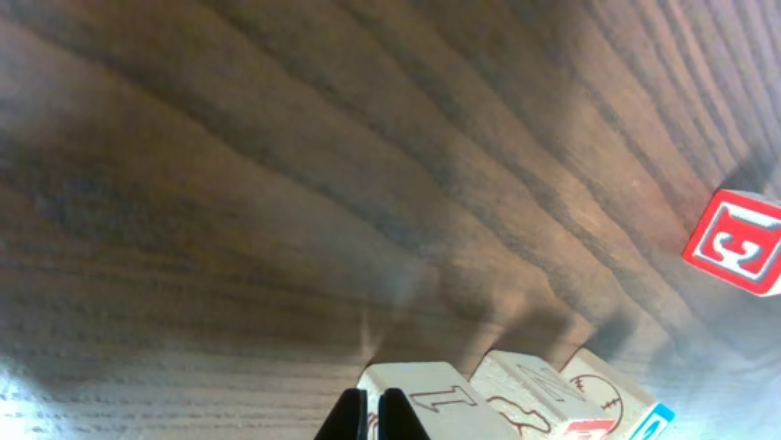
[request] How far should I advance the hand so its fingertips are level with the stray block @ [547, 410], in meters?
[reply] 0.015 meters
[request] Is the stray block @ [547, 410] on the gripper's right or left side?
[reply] right
